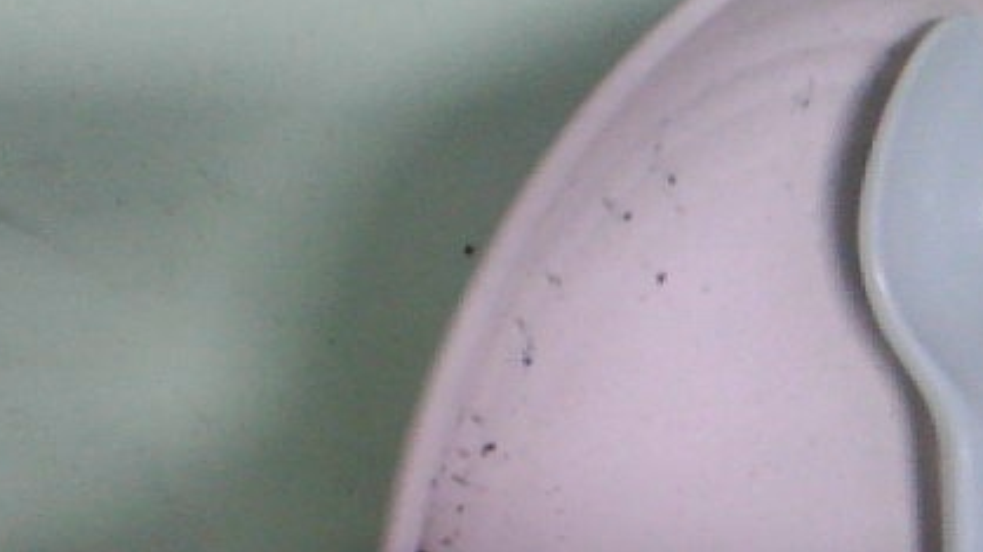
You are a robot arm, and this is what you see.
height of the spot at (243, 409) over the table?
0.0 centimetres
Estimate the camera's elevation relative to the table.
16.7 centimetres
